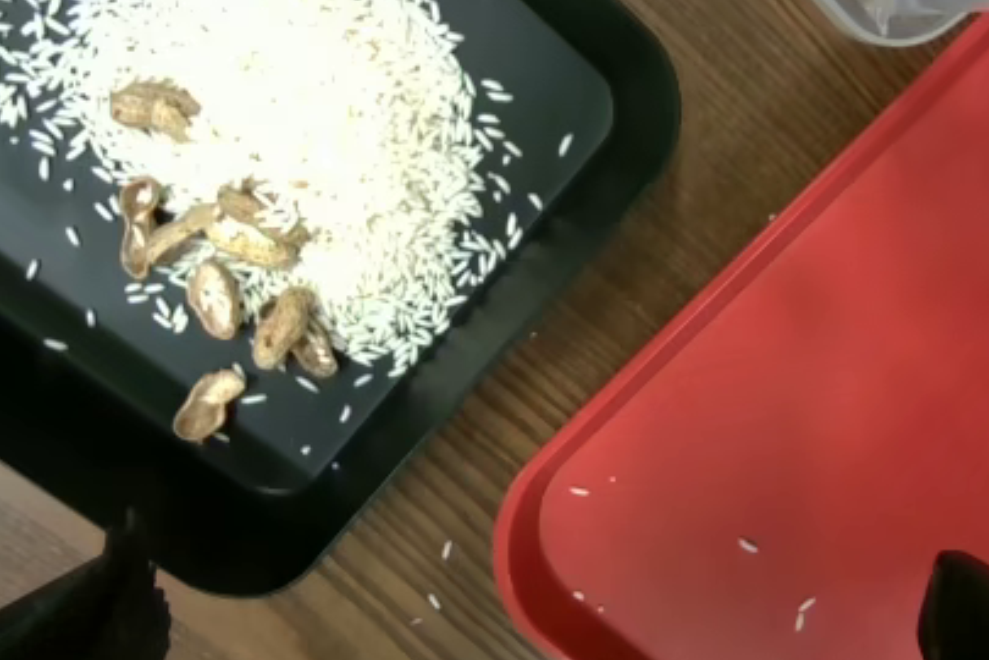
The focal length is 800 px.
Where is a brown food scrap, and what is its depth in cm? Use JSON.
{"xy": [203, 416], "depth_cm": 23.8}
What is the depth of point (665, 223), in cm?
23.5
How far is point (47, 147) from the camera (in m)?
0.217
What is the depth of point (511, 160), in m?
0.224
